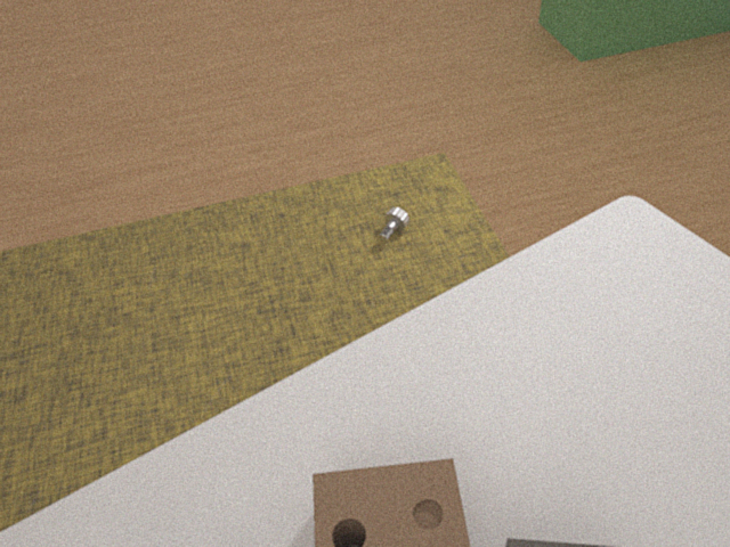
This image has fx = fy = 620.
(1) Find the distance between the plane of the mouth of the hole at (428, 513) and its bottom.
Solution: 0.004 meters
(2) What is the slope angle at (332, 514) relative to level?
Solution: 0°
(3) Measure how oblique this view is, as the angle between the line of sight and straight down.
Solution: 43°
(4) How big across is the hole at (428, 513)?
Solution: 0.015 meters
